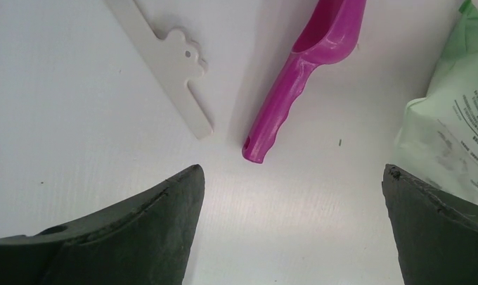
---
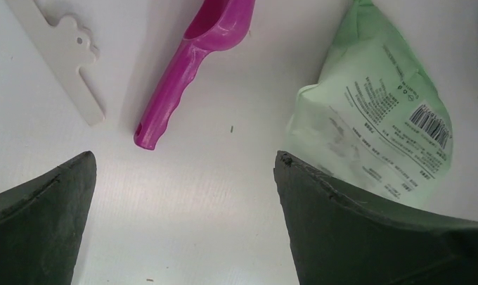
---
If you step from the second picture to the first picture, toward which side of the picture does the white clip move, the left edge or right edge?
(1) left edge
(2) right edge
2
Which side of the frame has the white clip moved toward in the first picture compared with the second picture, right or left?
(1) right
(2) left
1
